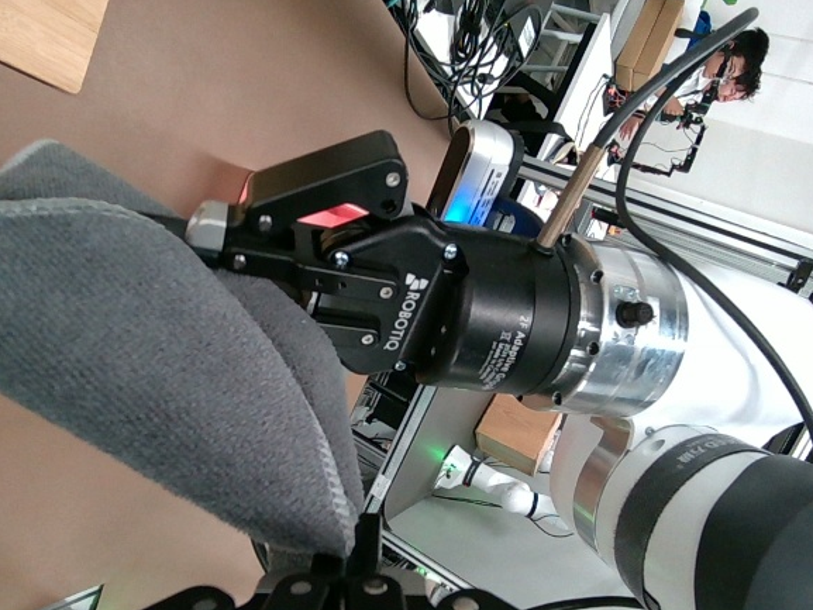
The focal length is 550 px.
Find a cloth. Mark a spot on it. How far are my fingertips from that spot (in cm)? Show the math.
Where the fingertips would meet: at (350, 544), depth: about 16.4 cm
Cloth: at (127, 375), depth: about 13.0 cm
Ahead = object depth - fingertip depth = 13.0 - 16.4 = -3.4 cm
Right of the fingertips: about -5.1 cm
Down from the fingertips: about -5.3 cm
Distance = sqrt(ahead^2 + right^2 + down^2) = sqrt((-3.4)^2 + (-5.1)^2 + (-5.3)^2) = 8.1 cm
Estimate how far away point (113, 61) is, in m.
0.482
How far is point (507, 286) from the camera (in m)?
0.232
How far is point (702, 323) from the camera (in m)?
0.273
